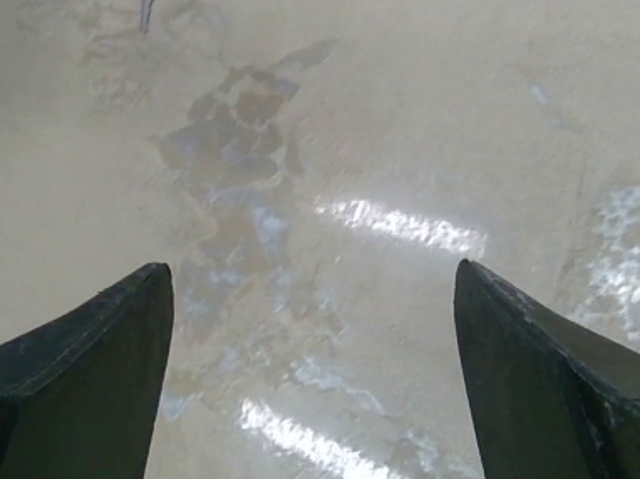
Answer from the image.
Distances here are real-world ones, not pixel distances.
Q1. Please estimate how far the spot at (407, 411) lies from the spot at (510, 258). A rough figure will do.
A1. 7 cm.

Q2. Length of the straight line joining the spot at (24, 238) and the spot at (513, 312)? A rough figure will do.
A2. 37 cm.

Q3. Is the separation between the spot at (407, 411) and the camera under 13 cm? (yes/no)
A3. No.

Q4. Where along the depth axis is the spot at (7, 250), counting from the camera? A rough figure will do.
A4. 41 cm.

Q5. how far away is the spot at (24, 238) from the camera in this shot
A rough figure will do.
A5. 41 cm.

